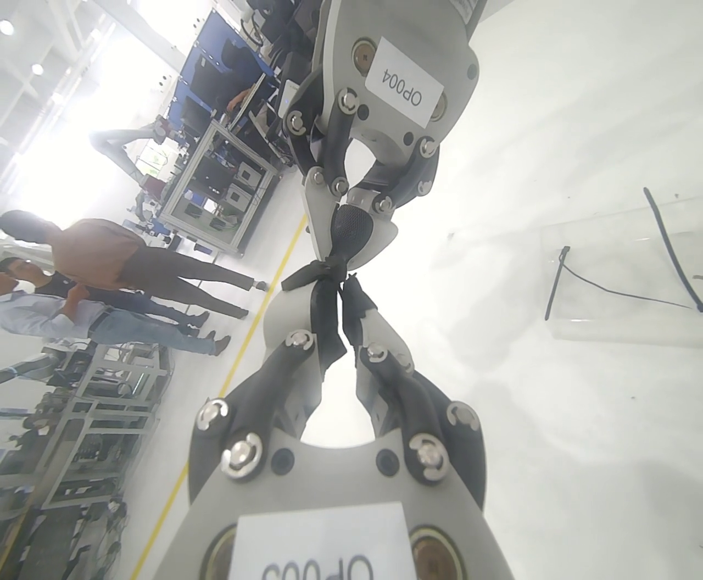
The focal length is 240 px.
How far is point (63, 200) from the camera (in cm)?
414.4
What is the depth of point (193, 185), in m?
2.837
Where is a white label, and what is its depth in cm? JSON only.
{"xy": [394, 79], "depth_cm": 10.8}
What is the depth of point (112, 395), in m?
2.961
